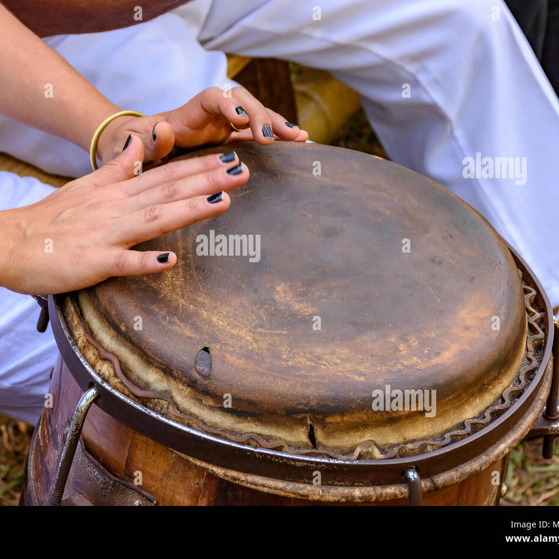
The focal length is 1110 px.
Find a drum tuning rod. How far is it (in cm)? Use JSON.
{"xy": [555, 388], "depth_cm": 77.1}
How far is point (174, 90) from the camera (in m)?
1.044
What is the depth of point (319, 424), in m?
0.661
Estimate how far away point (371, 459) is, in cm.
66.1
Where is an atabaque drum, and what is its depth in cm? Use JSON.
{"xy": [301, 350], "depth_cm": 67.2}
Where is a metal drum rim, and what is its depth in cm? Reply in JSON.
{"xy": [285, 460], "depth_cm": 65.3}
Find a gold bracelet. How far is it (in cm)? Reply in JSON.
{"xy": [102, 129], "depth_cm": 87.2}
